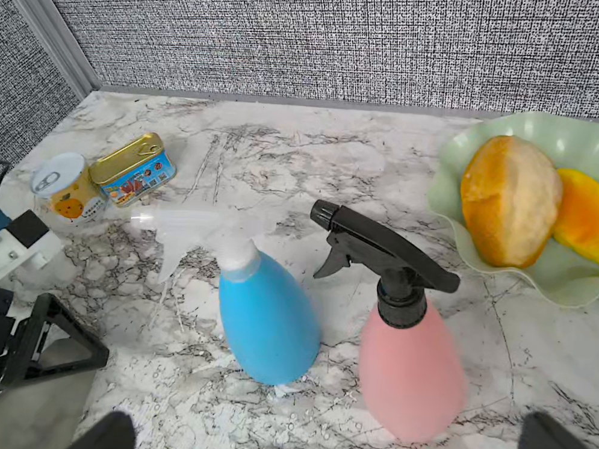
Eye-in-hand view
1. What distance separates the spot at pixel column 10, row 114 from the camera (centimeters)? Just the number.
74.3
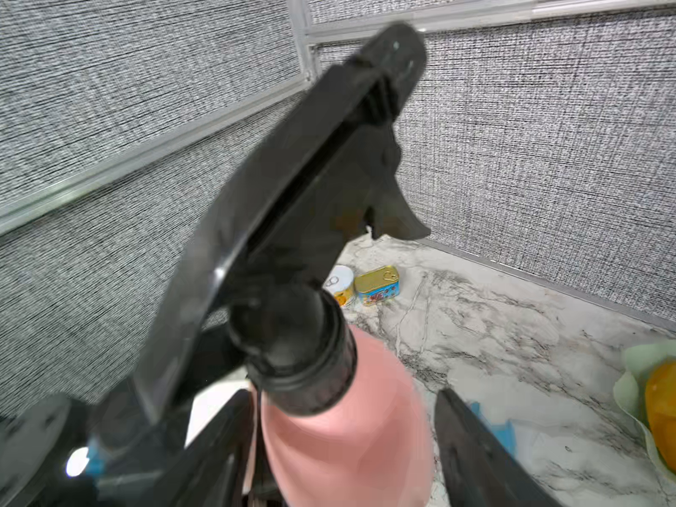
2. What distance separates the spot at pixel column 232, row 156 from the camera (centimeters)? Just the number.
64.9
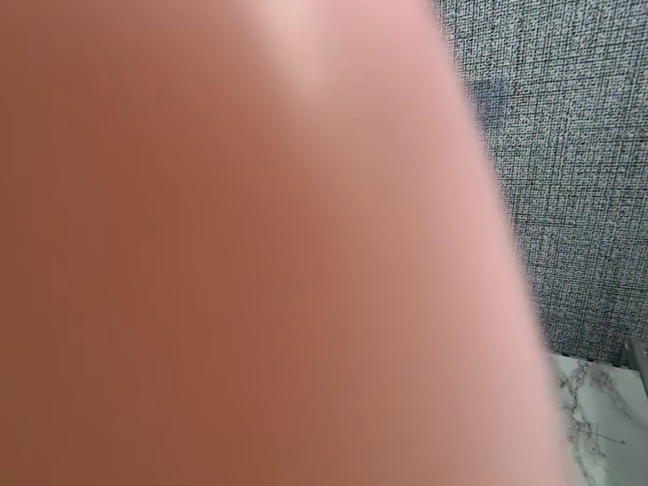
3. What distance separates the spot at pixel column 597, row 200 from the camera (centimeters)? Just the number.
55.6
